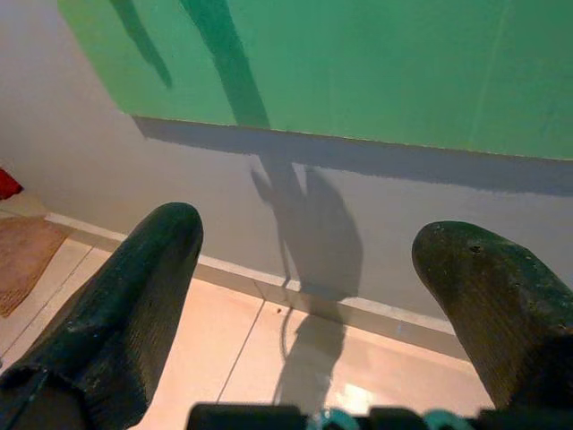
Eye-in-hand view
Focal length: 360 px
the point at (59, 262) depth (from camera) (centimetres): 98
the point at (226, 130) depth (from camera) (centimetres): 42
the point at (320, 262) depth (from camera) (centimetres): 59
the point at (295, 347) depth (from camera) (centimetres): 71
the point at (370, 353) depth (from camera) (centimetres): 67
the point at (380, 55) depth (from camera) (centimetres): 27
